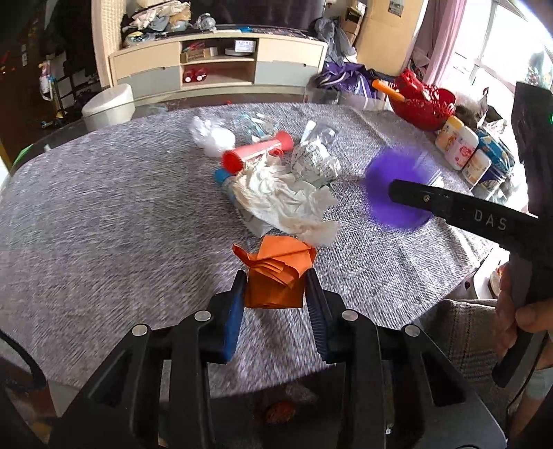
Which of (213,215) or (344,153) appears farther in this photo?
(344,153)

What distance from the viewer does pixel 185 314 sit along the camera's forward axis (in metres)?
0.136

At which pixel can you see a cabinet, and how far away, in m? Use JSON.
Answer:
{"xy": [221, 69], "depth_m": 1.249}

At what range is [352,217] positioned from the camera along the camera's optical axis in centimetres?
21.4

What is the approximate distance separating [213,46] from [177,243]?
1.553 meters

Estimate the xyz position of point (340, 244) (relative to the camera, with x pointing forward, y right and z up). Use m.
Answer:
(0.193, 0.059, -0.020)

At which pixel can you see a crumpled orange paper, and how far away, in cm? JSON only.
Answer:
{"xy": [276, 273], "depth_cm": 10.4}

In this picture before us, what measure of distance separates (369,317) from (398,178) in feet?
0.389

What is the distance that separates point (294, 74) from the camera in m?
1.238

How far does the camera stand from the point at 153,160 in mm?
228

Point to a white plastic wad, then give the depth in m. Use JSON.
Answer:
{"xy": [211, 134], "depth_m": 0.210}

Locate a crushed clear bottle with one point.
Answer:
(326, 134)

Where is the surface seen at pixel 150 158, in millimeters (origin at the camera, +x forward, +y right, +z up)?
(228, -161, 81)

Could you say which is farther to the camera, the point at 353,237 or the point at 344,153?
the point at 344,153

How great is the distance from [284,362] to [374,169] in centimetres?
17.2

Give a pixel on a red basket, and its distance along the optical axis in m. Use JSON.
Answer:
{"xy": [425, 102], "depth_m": 0.358}

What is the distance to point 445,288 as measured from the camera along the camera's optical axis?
0.175 m

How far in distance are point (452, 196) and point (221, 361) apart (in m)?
0.150

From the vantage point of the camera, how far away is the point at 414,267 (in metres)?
0.187

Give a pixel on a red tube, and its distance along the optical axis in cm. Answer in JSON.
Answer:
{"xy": [257, 152], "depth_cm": 21.0}

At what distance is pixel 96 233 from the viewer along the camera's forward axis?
0.158 meters

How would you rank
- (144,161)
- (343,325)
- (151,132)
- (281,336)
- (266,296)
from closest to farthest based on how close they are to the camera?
1. (343,325)
2. (266,296)
3. (281,336)
4. (144,161)
5. (151,132)

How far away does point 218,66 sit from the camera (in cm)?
122.4
